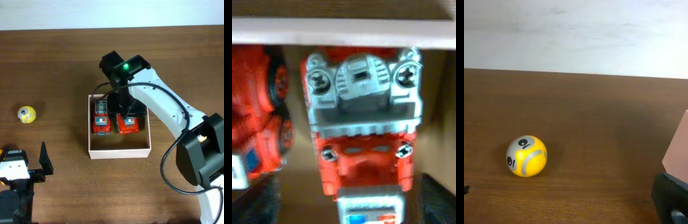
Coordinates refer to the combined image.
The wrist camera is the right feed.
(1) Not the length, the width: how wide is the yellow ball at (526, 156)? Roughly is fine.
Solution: 6 cm, roughly.
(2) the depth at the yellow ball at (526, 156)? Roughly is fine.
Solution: The camera is 27 cm from the yellow ball at (526, 156).
